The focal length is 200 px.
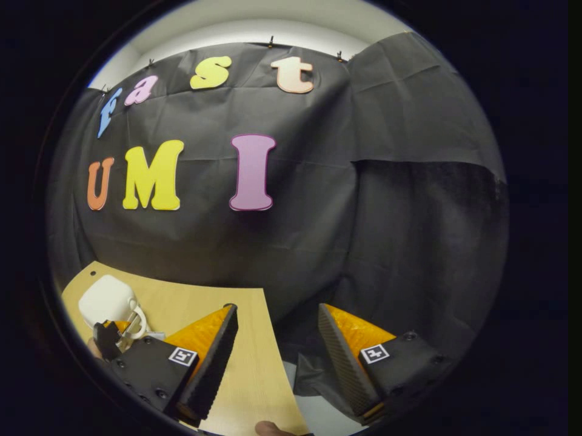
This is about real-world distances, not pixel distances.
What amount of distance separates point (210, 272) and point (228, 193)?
1.207 feet

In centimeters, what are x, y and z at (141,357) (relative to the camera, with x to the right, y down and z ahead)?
(-6.4, 6.8, 4.5)

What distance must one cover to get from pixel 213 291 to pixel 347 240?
0.62 metres

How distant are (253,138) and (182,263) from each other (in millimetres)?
622

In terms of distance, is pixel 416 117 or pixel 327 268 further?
pixel 327 268

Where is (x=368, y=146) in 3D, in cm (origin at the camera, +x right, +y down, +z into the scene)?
(31.9, -33.2, 72.4)

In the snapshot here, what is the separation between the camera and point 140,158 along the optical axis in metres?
0.59

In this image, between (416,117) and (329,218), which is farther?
(329,218)

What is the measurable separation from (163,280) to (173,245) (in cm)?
21.3

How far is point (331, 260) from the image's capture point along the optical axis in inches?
33.79

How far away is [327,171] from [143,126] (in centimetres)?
80.6

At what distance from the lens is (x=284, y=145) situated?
0.71 m

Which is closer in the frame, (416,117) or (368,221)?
(416,117)

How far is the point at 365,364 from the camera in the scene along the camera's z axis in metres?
0.06

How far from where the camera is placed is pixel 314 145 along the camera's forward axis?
76.0cm

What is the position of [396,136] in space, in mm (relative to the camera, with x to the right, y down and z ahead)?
(393, -348, 606)

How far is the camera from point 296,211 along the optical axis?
0.78 meters

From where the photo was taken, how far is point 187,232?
678 mm

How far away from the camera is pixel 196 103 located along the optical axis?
61.0 cm

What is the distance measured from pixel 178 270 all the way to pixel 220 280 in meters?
0.19

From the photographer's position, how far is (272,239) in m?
0.77
